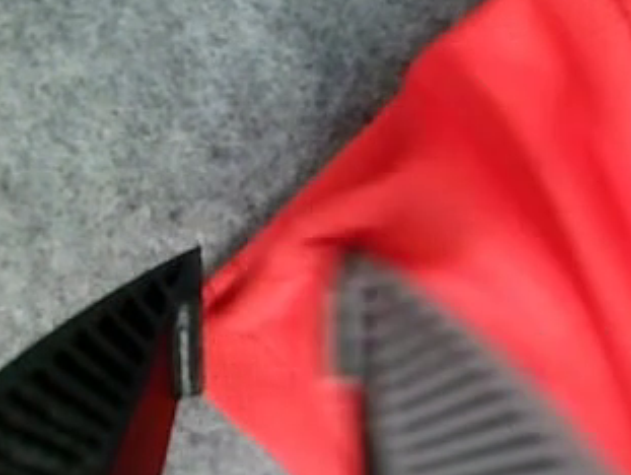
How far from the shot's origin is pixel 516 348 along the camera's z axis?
135 mm

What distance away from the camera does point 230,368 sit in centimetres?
13.8

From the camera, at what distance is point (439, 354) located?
0.108 metres

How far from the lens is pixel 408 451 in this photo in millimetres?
93

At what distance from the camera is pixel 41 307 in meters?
0.141

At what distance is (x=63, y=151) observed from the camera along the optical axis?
5.23 inches

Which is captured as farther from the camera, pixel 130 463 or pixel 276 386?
pixel 276 386

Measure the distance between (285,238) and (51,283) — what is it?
0.124 feet

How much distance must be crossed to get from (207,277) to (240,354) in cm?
1.3

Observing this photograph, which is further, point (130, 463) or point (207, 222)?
point (207, 222)

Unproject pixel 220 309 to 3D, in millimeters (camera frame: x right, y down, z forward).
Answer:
(-14, 10, 134)

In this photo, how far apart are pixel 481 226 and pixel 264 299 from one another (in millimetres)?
32

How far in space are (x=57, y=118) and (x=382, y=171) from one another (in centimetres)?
4.7

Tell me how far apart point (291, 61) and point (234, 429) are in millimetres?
60

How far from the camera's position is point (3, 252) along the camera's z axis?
0.450 feet

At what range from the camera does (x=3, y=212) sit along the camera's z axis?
0.443 feet

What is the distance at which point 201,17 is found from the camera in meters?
0.128

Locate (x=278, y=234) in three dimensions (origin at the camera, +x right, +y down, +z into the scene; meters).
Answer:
(-0.005, 0.000, 0.131)

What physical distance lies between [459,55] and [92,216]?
58mm

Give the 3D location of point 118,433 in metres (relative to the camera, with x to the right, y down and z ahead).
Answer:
(-0.020, 0.020, 0.097)

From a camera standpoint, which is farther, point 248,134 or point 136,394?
point 248,134
